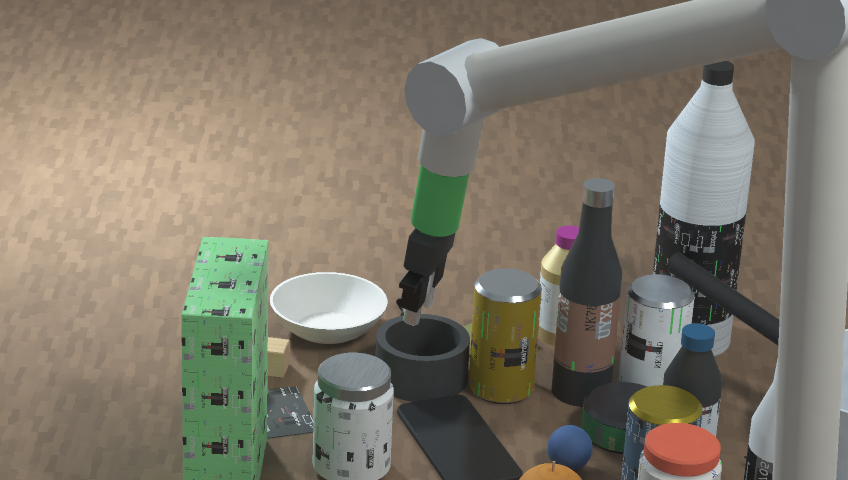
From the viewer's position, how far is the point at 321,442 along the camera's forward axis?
2.00 metres

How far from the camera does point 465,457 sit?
2052 mm

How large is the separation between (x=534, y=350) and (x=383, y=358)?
0.492 feet

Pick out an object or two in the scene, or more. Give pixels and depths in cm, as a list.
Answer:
- bottle (707, 192): 216.4 cm
- bowl (328, 306): 230.2 cm

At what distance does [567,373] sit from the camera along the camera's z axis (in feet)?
7.04

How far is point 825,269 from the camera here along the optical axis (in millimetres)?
1553

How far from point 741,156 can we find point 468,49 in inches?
20.53

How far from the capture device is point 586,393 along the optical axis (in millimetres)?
2150

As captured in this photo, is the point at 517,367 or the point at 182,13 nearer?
the point at 517,367

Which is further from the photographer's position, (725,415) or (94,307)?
(94,307)

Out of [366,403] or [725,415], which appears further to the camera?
[725,415]

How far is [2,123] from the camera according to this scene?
2.70m

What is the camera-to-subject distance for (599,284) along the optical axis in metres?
2.09

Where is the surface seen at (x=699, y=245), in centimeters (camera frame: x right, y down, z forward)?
(27.8, 0.6, 219.1)

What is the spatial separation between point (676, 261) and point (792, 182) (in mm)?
644

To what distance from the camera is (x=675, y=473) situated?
1.80 m

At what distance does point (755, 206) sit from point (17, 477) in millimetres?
993

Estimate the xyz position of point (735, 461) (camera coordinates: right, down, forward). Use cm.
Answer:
(29.9, 21.2, 208.0)
